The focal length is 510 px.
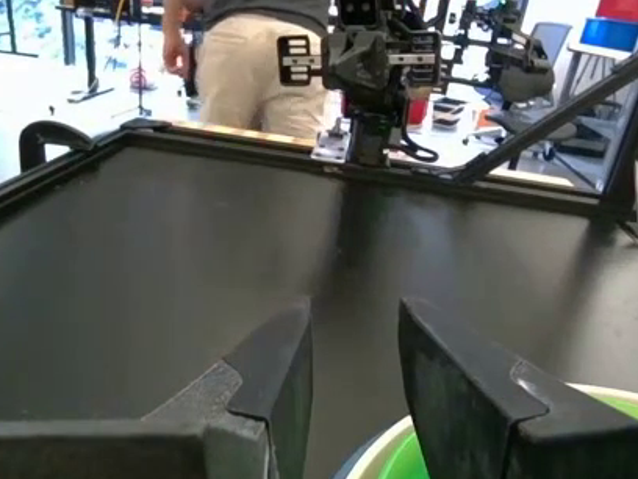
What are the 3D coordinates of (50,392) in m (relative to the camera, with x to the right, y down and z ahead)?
(-0.154, 0.088, 0.287)

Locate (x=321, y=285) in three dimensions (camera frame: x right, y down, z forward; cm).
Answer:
(0.2, 4.0, 44.4)

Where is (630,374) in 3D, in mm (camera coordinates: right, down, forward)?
(236, 102, 387)

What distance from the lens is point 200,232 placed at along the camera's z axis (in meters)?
0.505

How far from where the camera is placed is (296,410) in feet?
0.258

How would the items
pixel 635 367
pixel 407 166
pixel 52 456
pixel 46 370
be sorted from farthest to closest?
1. pixel 407 166
2. pixel 635 367
3. pixel 46 370
4. pixel 52 456

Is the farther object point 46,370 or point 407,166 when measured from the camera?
point 407,166

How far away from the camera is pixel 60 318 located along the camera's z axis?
350 millimetres

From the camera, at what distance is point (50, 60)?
323.6cm

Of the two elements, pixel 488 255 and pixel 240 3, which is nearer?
pixel 488 255

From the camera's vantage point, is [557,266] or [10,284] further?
[557,266]

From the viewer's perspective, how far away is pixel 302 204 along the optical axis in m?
0.618

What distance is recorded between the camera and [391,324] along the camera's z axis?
0.404 metres

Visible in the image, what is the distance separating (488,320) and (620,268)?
0.245 m

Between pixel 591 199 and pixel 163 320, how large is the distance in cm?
63.0

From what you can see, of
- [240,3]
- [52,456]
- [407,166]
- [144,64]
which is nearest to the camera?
[52,456]

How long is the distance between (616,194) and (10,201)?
0.739m

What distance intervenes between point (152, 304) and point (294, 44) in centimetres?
36.0

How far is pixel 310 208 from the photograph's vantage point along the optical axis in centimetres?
60.6

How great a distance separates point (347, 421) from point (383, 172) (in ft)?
1.564

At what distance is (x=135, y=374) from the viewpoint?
1.018ft

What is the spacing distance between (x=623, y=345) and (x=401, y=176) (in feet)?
1.233

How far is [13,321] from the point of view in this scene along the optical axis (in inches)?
13.34
